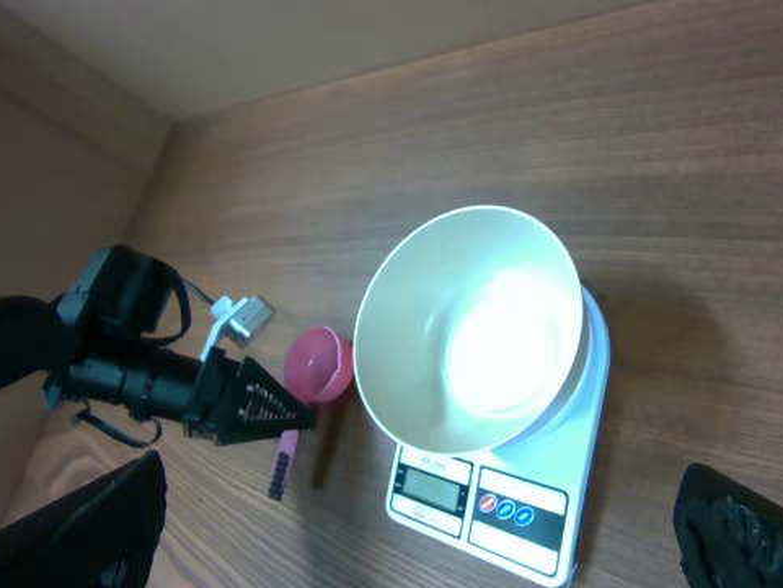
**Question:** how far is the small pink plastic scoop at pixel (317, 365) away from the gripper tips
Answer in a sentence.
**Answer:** The straight-line distance between the gripper tips and the small pink plastic scoop at pixel (317, 365) is 0.434 m.

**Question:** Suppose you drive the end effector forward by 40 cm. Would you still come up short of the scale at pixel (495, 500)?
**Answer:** No

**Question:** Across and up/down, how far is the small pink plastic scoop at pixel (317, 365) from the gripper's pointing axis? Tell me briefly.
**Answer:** It's 0.105 m to the left and 0.206 m down.

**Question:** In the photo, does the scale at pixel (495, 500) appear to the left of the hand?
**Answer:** No

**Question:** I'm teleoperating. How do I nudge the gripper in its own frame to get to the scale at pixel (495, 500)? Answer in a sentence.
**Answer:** Move 0.050 m to the right, 0.216 m down and 0.207 m forward.

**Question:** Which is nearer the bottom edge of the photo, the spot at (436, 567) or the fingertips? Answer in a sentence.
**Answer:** The spot at (436, 567) is nearer the bottom of the photo than the fingertips.

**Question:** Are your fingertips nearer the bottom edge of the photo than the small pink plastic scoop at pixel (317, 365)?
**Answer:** Yes.

